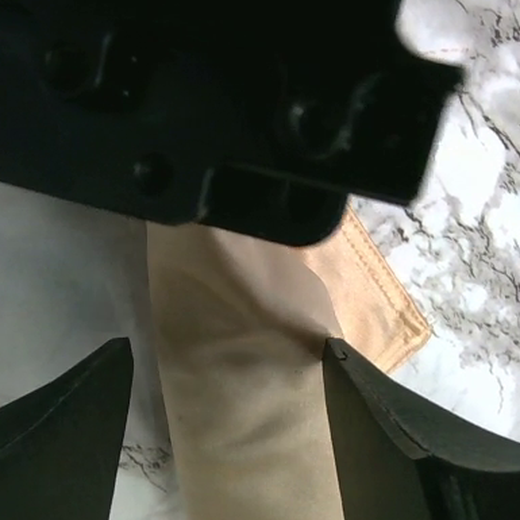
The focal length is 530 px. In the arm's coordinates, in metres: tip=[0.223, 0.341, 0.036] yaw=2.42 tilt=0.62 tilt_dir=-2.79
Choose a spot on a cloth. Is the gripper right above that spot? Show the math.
Cloth: pixel (246, 316)
Spot straight below the gripper: (224, 349)
Error right in the image: about 0.006 m
Error up in the image: about 0.010 m
Image right, in the arm's axes = (cos(yaw), sin(yaw)) = (cos(2.42), sin(2.42)) = (-0.751, 0.661)
Image up, in the arm's axes = (-sin(yaw), cos(yaw)) = (-0.661, -0.751)
Move = error right * image right + error up * image up = 0.006 * (-0.751, 0.661) + 0.010 * (-0.661, -0.751) = (-0.011, -0.004) m
Target = tip + move = (0.223, 0.341) + (-0.011, -0.004) = (0.212, 0.337) m
Distance to move = sqrt((-0.011)^2 + (-0.004)^2) = 0.012 m
Lined up (within 0.02 m)? 0.012 < 0.02, so yes
